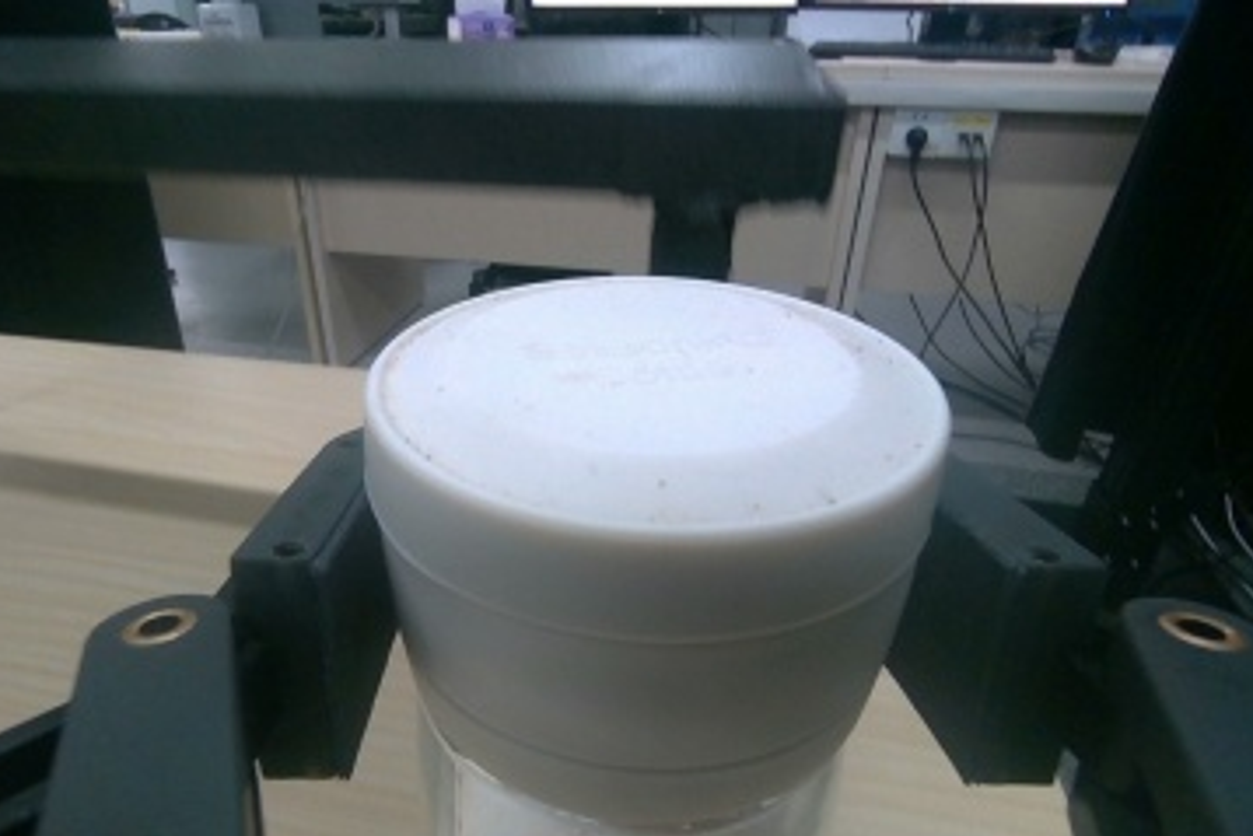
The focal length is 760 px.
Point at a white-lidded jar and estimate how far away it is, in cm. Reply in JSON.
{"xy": [656, 445], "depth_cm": 6.4}
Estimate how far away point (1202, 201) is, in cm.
100.3
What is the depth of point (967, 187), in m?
1.353
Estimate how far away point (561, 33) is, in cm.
182.7
